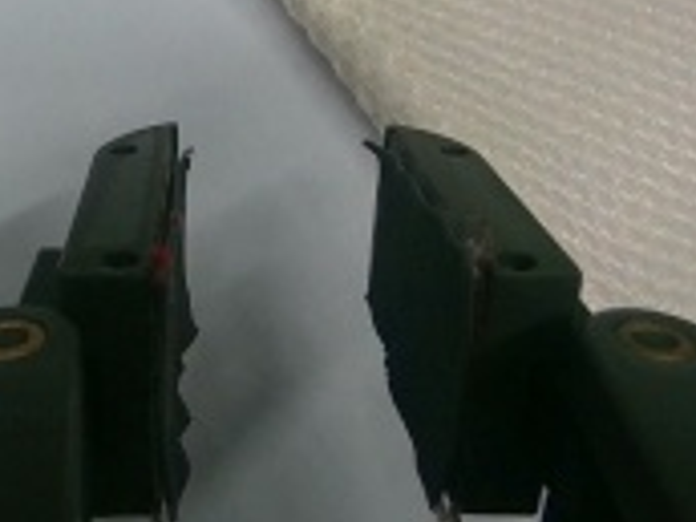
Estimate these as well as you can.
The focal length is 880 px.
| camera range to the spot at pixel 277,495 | 11.8 centimeters |
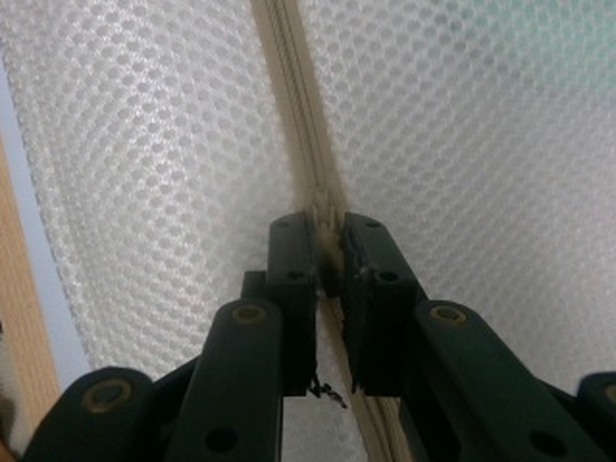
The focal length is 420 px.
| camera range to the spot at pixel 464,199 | 13.2 centimeters |
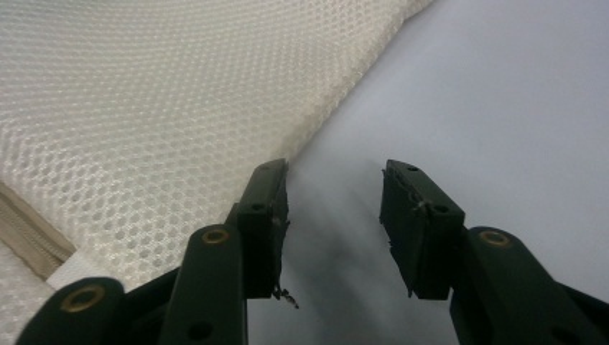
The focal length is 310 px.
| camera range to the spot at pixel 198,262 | 6.2 centimeters |
